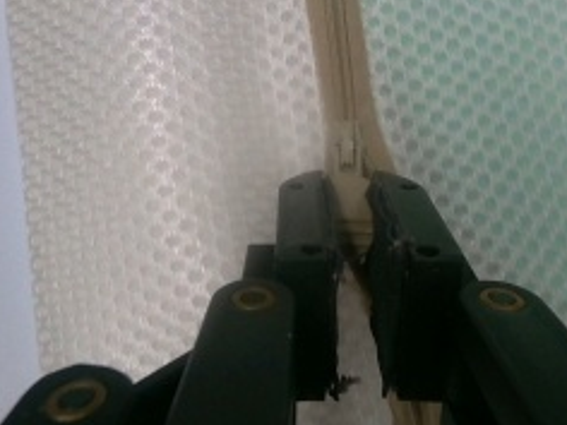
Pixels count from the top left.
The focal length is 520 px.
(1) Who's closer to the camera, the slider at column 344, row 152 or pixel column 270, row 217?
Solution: The slider at column 344, row 152
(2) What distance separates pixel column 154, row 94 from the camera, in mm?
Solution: 133 mm
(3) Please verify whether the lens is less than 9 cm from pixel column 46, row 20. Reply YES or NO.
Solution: NO
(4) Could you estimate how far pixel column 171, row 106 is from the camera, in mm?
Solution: 133 mm
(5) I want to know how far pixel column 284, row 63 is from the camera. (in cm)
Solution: 13 cm
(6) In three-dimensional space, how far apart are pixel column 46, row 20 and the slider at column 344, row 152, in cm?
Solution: 9 cm
